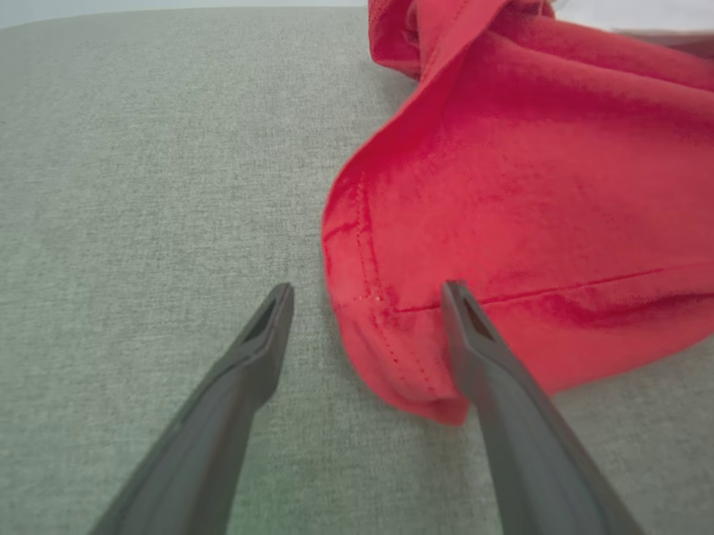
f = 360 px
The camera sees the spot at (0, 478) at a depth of 9.5 centimeters.
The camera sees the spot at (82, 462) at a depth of 9.9 centimeters.
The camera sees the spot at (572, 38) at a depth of 15.4 centimeters.
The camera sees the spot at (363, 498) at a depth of 9.6 centimeters.
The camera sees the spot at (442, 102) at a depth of 14.7 centimeters.
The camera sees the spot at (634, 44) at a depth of 15.6 centimeters.
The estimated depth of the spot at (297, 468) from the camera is 10.0 centimeters.
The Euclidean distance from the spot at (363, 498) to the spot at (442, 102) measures 14.3 centimeters.
